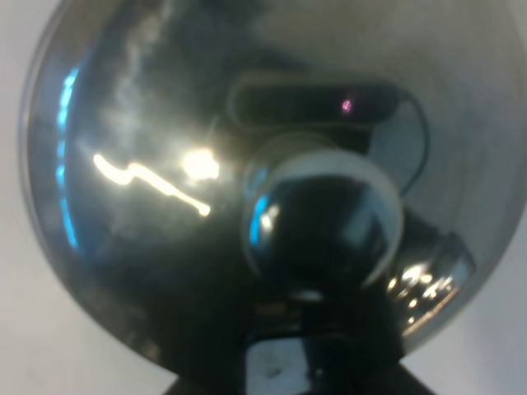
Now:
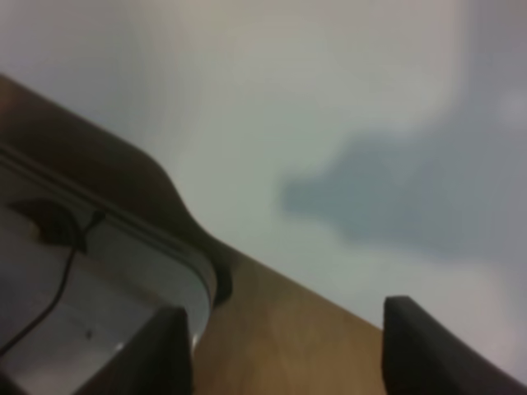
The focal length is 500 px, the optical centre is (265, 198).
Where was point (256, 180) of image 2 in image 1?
out of view
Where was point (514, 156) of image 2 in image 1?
out of view
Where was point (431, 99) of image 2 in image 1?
out of view
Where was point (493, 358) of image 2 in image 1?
out of view
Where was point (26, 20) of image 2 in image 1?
out of view
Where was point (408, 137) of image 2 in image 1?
out of view
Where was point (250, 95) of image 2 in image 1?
out of view
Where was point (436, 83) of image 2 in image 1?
out of view
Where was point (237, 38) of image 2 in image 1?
out of view
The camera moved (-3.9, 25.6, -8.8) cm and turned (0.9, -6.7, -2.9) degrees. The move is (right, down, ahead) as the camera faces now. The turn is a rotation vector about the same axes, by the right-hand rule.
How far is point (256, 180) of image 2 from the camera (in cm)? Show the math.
Match in image 1: out of view, so can't triangulate
Depth by eye ~ 30.4 cm
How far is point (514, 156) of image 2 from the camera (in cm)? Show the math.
Match in image 1: out of view, so can't triangulate
Depth by eye ~ 29.5 cm
